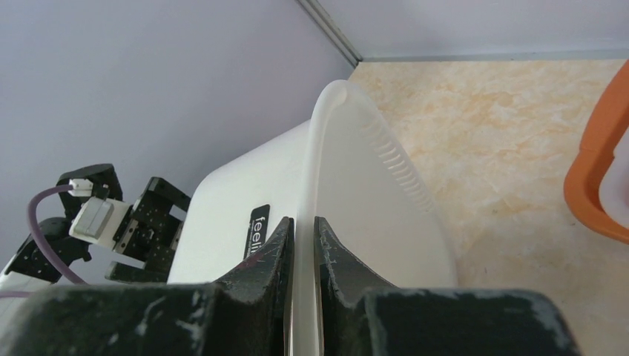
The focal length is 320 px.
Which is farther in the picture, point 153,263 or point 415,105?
point 415,105

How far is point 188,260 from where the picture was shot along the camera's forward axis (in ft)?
0.725

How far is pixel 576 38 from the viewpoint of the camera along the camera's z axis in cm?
46.7

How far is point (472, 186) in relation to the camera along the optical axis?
0.480 meters

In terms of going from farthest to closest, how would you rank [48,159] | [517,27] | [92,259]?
[92,259]
[48,159]
[517,27]

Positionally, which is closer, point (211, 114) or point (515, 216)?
point (515, 216)

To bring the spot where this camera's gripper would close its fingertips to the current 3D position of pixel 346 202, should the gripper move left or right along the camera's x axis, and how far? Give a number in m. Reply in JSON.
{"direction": "right", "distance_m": 0.026}

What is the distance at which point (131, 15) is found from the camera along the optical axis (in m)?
0.659

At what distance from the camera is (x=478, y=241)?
0.432 m

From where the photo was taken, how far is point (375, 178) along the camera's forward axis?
259 mm

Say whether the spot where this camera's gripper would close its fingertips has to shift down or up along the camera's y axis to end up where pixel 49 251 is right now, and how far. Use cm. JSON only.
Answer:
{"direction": "down", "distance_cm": 7.0}

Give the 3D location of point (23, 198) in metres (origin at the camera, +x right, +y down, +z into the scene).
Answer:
(-0.604, 0.038, 0.656)

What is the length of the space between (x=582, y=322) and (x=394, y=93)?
0.532 meters

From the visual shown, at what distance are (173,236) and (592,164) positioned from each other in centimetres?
50.1

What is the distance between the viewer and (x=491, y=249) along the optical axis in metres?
0.416

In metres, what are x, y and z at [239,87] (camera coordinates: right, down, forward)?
(-0.191, -0.236, 0.811)

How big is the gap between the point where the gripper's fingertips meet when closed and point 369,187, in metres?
0.114

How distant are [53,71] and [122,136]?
16.9cm

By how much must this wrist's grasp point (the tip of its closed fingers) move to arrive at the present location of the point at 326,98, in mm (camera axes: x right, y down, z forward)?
(11, -70, 44)

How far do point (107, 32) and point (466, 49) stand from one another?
2.382 ft

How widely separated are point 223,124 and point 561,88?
2.268 ft

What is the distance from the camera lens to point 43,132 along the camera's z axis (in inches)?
25.29

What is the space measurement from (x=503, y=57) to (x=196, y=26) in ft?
2.100

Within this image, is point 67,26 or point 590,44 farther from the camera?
point 67,26

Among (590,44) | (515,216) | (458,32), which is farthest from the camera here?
(458,32)

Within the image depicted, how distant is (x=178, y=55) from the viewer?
72.4 centimetres

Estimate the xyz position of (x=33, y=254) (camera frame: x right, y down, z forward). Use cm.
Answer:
(-36.6, 9.6, 41.2)
